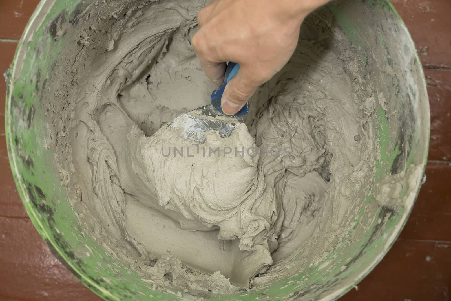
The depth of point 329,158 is 16.3 inches.
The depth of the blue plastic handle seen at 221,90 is 14.2 inches.
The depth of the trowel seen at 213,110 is 15.5 inches.
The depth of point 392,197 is 12.7 inches.
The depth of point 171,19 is 15.8 inches.
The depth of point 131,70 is 16.2 inches.
